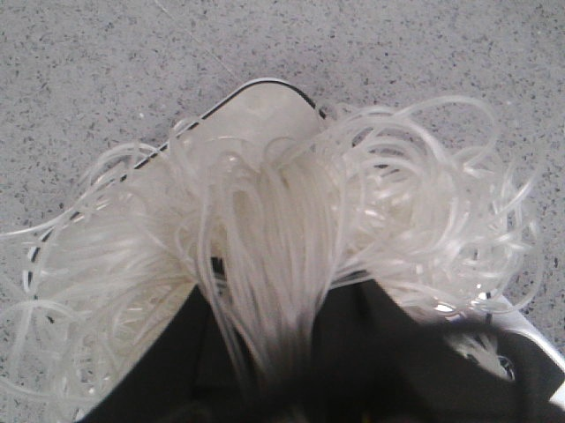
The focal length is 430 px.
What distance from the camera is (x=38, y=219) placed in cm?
21.3

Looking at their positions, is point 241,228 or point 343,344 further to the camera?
point 241,228

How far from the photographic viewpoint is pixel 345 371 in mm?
74

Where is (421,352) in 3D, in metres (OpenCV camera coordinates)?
(0.023, 0.027, 0.073)

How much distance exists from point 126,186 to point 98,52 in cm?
11.5

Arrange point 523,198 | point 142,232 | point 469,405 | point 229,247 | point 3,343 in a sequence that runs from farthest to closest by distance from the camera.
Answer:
point 523,198 > point 3,343 > point 142,232 > point 229,247 > point 469,405

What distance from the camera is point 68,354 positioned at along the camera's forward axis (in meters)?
0.168

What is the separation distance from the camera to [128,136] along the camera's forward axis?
0.747ft

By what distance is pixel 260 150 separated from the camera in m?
0.196

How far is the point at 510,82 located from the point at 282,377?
22.9 cm

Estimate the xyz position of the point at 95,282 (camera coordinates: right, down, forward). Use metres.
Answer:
(-0.068, 0.033, 0.158)

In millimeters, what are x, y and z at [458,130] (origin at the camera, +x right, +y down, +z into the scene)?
(95, -33, 235)

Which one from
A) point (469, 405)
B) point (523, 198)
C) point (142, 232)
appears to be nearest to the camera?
point (469, 405)

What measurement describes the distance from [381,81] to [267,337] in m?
0.188

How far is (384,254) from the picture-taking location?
128 millimetres

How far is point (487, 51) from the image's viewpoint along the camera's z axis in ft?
0.827

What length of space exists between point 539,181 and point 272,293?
0.192m

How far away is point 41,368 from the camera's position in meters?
0.178

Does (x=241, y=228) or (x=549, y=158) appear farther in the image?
(x=549, y=158)

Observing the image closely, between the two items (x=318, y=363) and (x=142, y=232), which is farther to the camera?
(x=142, y=232)

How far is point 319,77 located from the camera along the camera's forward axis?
0.794ft

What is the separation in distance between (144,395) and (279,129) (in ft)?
0.502

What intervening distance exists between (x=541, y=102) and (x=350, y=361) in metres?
0.229
